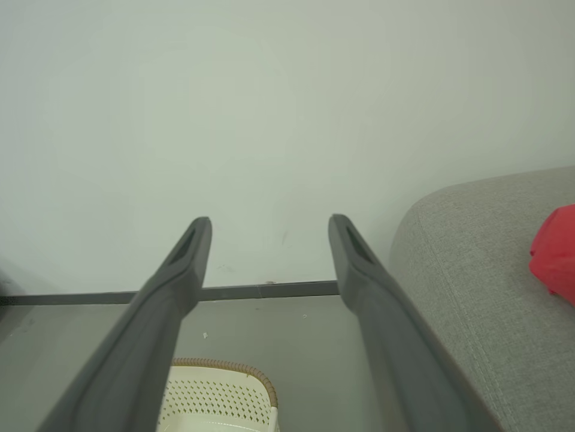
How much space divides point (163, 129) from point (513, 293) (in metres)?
0.528

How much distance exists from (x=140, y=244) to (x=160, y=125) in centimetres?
32.1

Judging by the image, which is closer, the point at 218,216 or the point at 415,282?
the point at 415,282

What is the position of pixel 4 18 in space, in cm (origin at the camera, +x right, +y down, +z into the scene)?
(-46.8, -32.9, 41.9)

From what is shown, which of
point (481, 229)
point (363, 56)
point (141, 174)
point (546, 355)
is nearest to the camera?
point (546, 355)

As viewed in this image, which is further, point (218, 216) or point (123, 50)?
point (218, 216)

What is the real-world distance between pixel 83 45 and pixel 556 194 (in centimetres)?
67.1

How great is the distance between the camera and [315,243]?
62.9cm

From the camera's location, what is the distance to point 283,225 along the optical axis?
24.04 inches

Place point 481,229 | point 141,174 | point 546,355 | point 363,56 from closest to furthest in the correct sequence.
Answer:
point 546,355 → point 481,229 → point 363,56 → point 141,174

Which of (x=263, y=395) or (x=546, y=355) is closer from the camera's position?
(x=546, y=355)

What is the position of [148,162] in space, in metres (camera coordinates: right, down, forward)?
(-0.271, -0.106, 0.555)

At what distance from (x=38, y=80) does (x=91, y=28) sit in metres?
0.160

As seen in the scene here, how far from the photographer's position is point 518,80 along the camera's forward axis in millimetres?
423

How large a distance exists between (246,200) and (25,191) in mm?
544

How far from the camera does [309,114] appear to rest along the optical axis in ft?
1.562

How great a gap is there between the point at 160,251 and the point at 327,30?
0.572 meters

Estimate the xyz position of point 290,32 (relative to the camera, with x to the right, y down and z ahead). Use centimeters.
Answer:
(0.5, -25.7, 41.3)

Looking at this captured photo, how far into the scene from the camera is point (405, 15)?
39.2 centimetres

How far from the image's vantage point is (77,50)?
1.456 ft

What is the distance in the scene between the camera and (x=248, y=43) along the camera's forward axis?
1.392 ft

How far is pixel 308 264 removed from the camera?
26.30 inches

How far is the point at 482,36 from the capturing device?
1.307ft
